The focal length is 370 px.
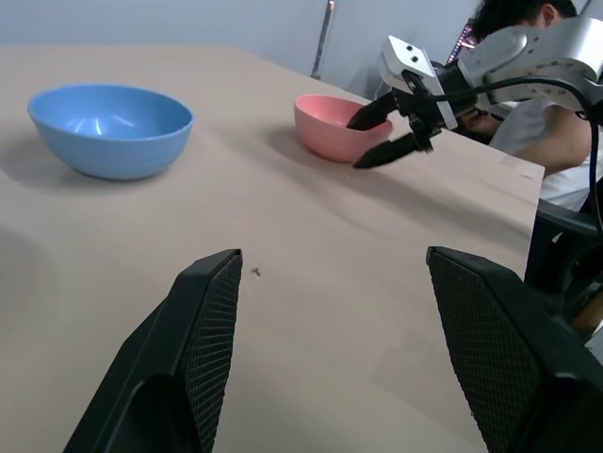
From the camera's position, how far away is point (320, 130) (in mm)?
434

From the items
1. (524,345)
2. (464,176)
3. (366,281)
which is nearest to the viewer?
(524,345)

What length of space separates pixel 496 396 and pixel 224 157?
0.387 meters

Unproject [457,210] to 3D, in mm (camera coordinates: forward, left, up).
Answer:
(438, -184, 21)

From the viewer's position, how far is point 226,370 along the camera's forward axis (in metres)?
0.083

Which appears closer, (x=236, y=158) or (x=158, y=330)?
(x=158, y=330)

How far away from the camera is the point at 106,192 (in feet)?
1.029

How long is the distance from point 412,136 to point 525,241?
0.572ft

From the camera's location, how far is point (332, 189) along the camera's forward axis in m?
0.409

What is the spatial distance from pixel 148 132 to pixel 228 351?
36.0 cm

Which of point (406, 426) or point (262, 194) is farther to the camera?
point (262, 194)

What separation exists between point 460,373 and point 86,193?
31.7 centimetres

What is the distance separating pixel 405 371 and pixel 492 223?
270 millimetres

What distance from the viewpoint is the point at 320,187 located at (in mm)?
408

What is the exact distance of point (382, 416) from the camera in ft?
0.673

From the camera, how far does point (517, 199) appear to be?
51.3 centimetres

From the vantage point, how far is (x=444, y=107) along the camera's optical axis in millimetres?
364

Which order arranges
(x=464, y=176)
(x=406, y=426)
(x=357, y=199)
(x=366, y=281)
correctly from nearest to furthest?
(x=406, y=426) < (x=366, y=281) < (x=357, y=199) < (x=464, y=176)

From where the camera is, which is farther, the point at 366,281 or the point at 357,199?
the point at 357,199

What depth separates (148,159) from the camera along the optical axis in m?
0.323

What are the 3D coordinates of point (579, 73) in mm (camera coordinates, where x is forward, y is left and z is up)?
(319, -242, 135)

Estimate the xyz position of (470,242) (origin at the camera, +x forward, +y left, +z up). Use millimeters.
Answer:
(383, -175, -14)

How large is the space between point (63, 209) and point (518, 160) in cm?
73.4
